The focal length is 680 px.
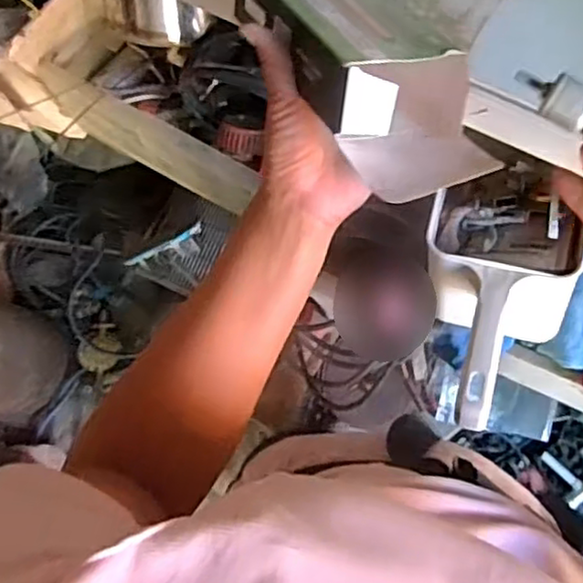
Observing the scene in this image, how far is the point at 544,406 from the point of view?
119.3cm

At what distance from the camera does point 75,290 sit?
147.0 centimetres

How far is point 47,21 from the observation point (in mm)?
833

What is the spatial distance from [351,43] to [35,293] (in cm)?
128.9

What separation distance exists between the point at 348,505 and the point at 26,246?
1330 millimetres

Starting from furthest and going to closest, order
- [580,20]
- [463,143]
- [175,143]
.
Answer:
[175,143] → [580,20] → [463,143]

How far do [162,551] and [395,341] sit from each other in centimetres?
47.6

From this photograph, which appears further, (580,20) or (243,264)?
(580,20)

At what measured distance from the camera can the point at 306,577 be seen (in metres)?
0.27

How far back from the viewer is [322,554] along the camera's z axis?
0.925 ft

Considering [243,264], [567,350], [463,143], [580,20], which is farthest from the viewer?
[567,350]

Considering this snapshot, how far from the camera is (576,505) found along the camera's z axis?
1288 mm

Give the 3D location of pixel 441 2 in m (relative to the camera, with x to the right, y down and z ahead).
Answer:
(0.126, -0.244, 0.531)

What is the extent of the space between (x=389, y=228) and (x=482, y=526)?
0.35m

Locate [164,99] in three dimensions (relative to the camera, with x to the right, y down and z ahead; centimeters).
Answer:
(-17.0, -26.4, 91.4)

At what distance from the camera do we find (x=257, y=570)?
263 millimetres

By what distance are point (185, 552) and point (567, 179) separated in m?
0.29

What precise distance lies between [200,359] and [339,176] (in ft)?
0.47

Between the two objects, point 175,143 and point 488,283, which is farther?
point 175,143

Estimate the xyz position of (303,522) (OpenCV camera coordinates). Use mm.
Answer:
(7, 91, 296)

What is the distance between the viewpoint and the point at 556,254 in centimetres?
62.5

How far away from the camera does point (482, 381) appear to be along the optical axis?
575 mm

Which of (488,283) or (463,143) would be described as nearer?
(463,143)
